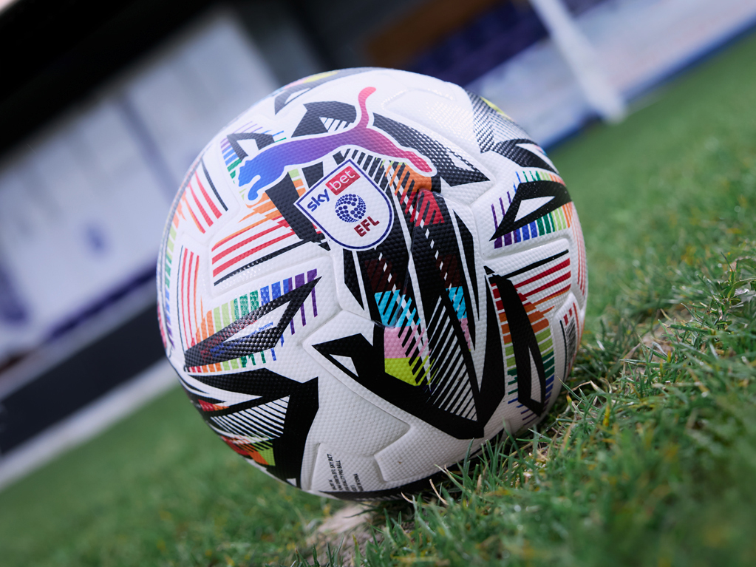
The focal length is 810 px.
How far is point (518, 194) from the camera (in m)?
0.423
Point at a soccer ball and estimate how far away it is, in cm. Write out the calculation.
Position in the image: (369, 282)
Opposite edges: (191, 398), (550, 165)
Size in pixels = sqrt((550 - 191)^2 + (398 - 165)^2) = 428 px
True size: about 21.8 cm
Distance from the camera = focal length * true size / size in pixels = 810 * 21.8 / 428 = 41.3 cm
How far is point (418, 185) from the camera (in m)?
0.401
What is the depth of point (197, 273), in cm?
41.9
